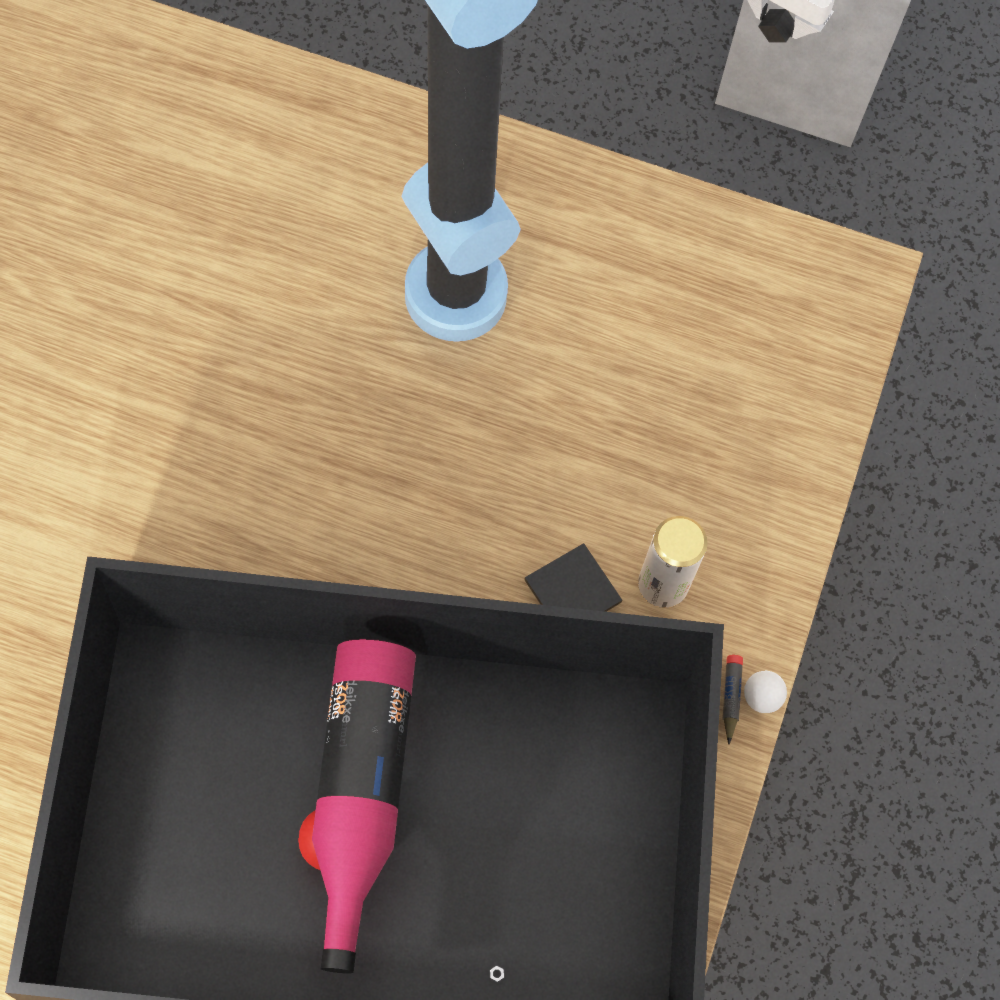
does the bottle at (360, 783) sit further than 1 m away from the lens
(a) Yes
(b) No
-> (a) Yes
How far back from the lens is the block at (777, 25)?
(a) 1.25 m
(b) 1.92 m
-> (b) 1.92 m
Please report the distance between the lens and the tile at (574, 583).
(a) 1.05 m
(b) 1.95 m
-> (b) 1.95 m
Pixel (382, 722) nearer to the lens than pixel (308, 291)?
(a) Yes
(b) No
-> (a) Yes
